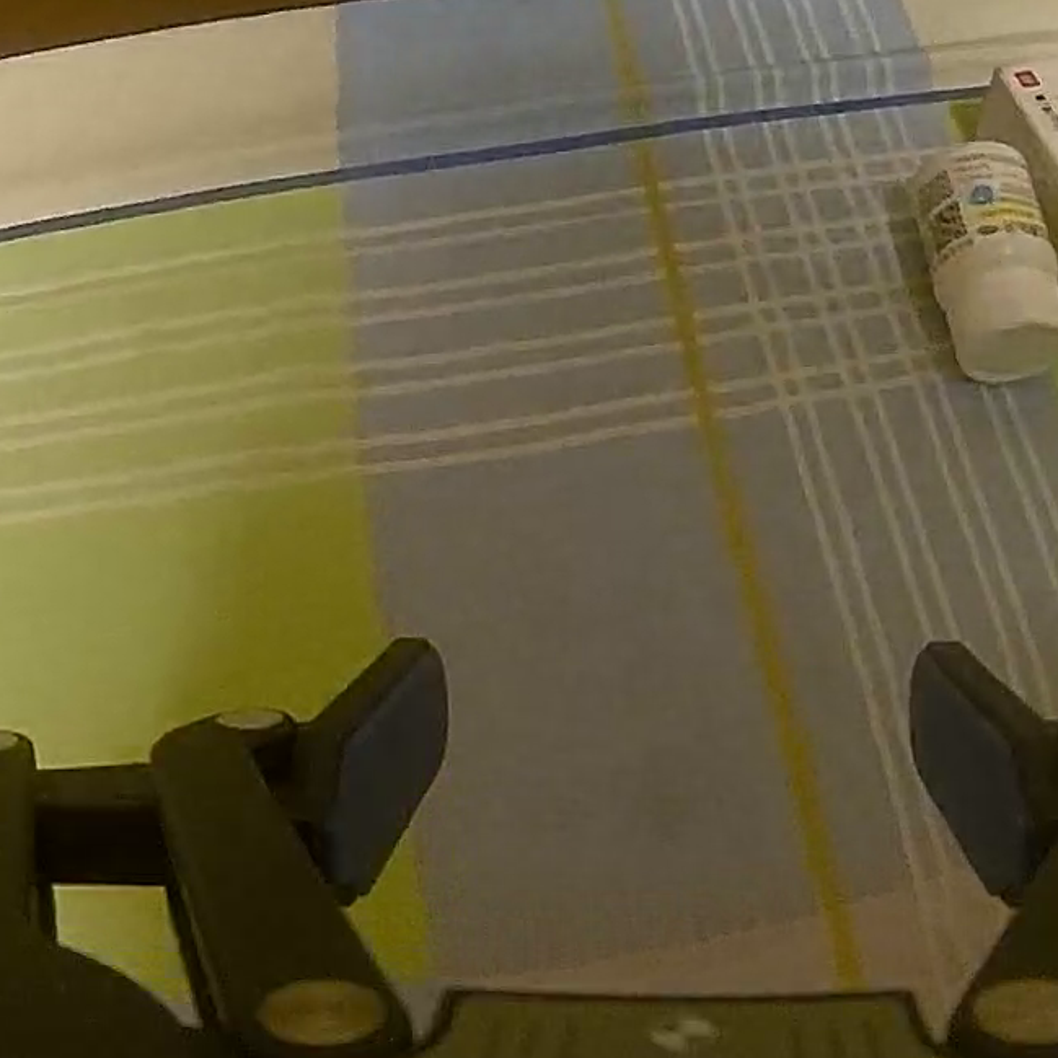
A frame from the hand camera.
Looking at the picture, what's the actual width of the small white bottle?
Answer: ~2.6 centimetres.
distance camera the small white bottle
Answer: ~25.0 centimetres.
The small white bottle length?
Answer: ~5.2 centimetres.
